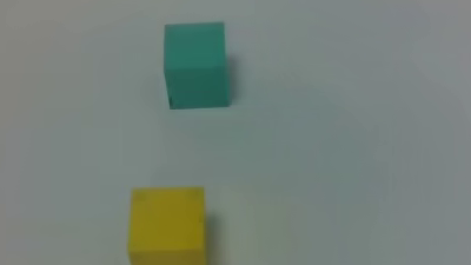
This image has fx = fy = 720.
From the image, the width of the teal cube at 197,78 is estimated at 3.7 centimetres.
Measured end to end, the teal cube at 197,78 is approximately 5.3 centimetres.
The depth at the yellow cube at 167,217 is 36.9 centimetres.
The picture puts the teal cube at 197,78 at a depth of 44.0 centimetres.
